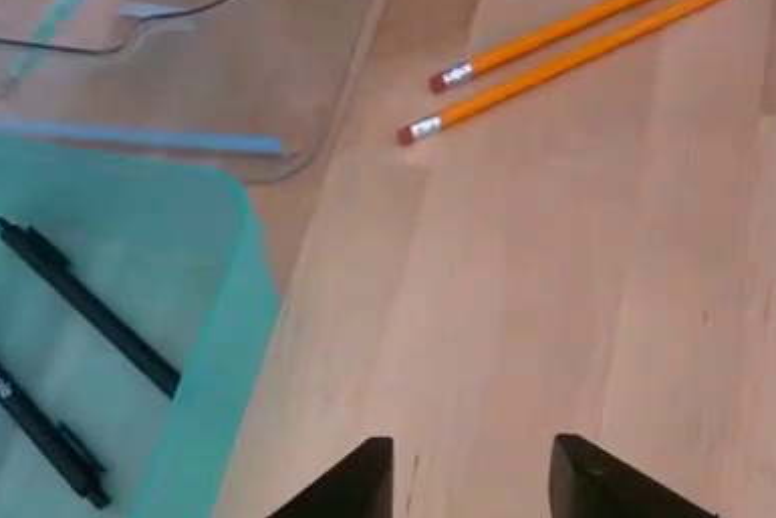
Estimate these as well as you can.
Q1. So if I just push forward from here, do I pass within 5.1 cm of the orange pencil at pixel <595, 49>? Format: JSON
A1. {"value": false}

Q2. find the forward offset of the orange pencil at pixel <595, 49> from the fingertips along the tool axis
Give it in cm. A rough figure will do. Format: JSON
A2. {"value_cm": 24}

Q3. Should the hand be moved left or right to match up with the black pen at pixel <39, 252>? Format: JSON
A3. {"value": "left"}

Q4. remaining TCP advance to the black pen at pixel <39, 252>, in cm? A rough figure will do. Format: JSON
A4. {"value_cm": 19}

